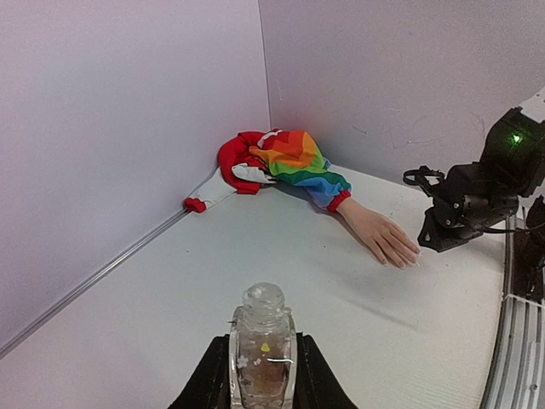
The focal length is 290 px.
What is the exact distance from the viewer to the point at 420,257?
0.503m

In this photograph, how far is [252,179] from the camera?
0.725 meters

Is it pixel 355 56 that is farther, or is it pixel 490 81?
pixel 355 56

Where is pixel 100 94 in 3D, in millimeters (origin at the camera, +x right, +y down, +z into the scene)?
(-316, -200, 469)

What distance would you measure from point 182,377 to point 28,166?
1.441 feet

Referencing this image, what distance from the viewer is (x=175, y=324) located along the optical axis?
44.4cm

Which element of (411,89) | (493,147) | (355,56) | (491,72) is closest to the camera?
(493,147)

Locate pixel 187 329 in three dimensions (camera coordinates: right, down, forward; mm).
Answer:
(-128, 214, 434)

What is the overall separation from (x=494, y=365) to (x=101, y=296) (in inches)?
27.96

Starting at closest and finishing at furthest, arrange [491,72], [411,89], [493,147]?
[493,147]
[491,72]
[411,89]

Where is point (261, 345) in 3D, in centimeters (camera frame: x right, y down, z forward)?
(-0.1, 4.5, 8.2)

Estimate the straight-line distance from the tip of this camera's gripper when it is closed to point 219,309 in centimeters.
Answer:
40.4

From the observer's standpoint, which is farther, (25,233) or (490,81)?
(490,81)

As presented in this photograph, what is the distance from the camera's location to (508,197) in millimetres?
258

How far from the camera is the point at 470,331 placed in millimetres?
356

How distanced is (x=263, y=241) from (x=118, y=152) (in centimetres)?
35.5

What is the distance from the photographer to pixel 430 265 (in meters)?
0.484

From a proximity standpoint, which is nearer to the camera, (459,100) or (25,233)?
(25,233)

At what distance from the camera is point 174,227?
657 millimetres

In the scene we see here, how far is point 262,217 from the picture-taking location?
65.4cm

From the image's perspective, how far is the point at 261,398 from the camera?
7.5cm

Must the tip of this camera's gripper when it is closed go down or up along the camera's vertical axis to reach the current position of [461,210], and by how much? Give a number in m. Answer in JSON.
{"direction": "up", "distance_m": 0.039}

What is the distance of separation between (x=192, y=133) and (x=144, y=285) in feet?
1.236

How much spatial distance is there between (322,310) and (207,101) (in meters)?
0.549

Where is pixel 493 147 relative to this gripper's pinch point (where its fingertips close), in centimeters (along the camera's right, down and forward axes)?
(27.2, -11.3, 17.4)

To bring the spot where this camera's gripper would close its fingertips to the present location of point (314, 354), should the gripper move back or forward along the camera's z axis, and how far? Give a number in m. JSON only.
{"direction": "back", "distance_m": 0.018}

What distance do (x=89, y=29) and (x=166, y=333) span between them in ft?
1.832
